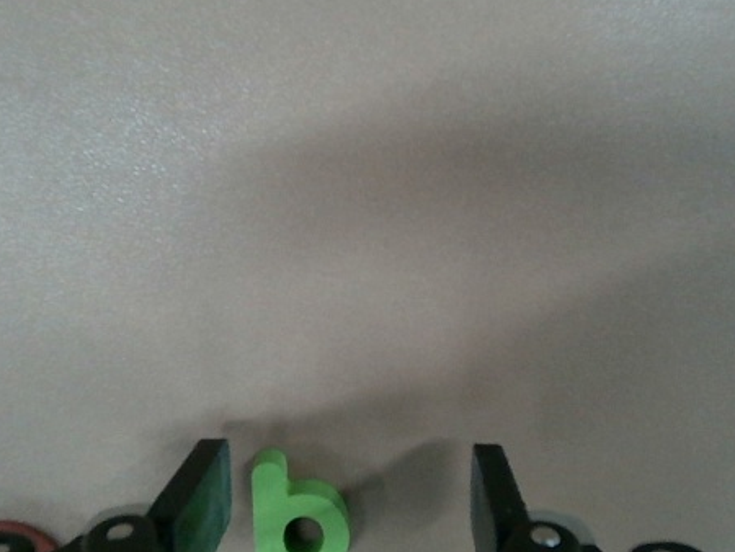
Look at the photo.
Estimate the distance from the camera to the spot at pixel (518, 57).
About 6.0 inches from the camera.
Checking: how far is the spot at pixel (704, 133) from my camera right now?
Close to 6.1 inches.
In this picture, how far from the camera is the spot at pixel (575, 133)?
About 6.1 inches from the camera.
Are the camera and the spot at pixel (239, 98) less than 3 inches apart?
no
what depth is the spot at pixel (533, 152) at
Depth: 6.1 inches.
